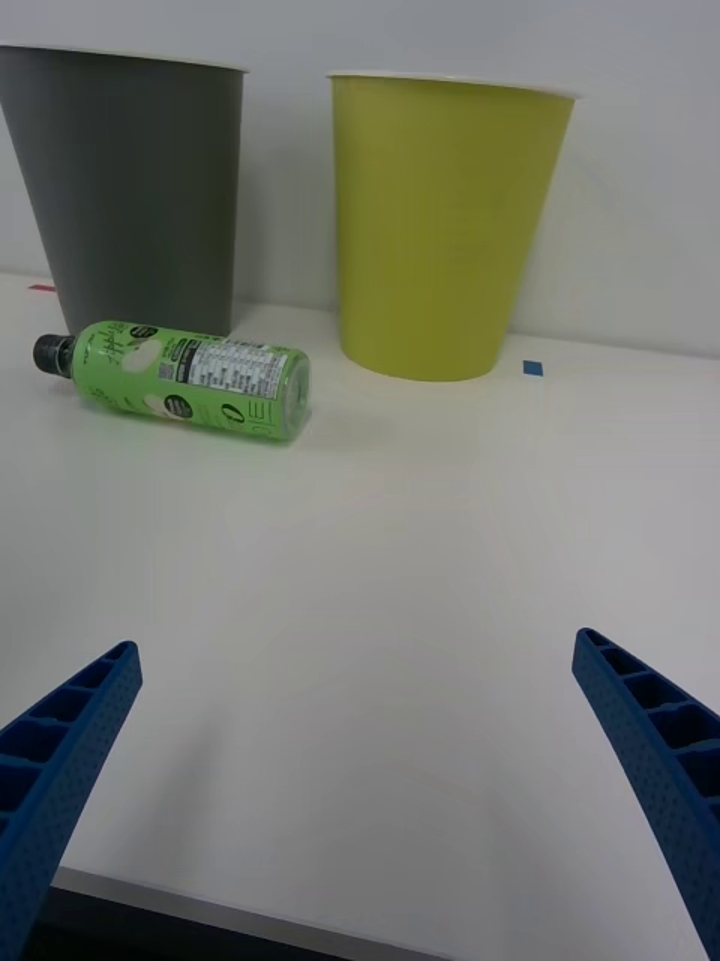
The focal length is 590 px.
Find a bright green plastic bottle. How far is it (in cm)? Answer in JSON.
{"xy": [182, 379], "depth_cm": 39.3}
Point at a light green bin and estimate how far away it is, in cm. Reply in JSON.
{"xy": [441, 227], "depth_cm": 45.2}
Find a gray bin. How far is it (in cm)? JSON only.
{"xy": [128, 188], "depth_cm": 45.2}
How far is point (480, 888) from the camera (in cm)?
18.6
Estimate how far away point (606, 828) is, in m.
0.205
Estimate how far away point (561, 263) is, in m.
0.629
